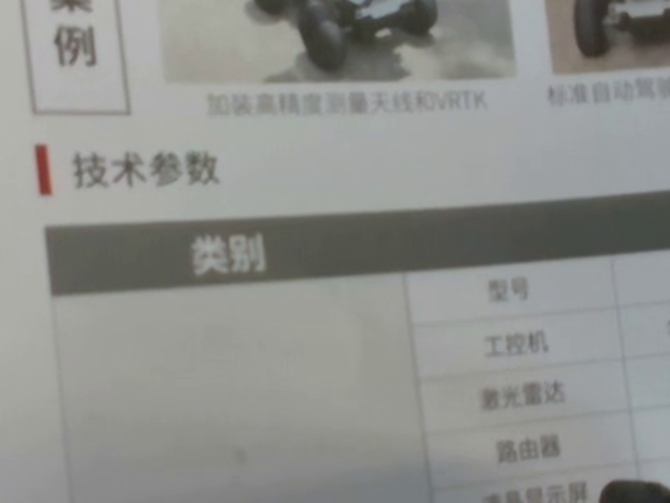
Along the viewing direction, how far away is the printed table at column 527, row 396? about 138 mm
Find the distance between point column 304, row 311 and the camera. about 130 mm
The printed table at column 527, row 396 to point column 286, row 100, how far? about 52 mm
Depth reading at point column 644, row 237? about 149 mm
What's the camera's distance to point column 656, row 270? about 149 mm
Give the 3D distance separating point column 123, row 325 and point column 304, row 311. about 24 mm
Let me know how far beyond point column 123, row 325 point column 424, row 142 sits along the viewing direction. about 21 mm
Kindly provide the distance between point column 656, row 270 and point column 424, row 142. about 40 mm
